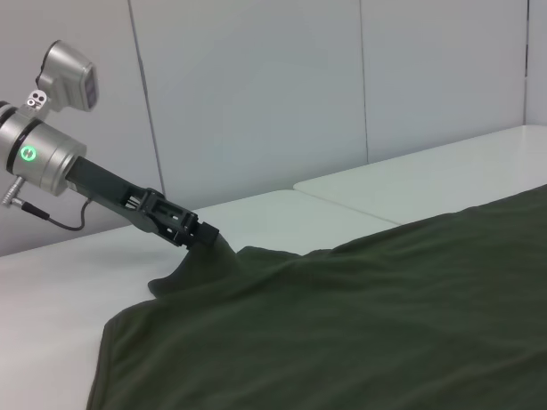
Prompt: I want to know how far the spot at pixel (27, 267) is from the camera. Roughly is fine. Reply in plain English.
Response: Close to 65 centimetres.

Prompt: Estimate the distance between the camera and the spot at pixel (314, 261). Roughly is fine. Reply in plain English.
Response: Looks like 55 centimetres.

Prompt: Say the depth of the spot at pixel (436, 312). Roughly is fine. Reply in plain English.
Response: About 44 centimetres.

Prompt: Please determine whether the spot at pixel (408, 359) is closer to the camera than the spot at pixel (2, 280). True or false?
Response: True.

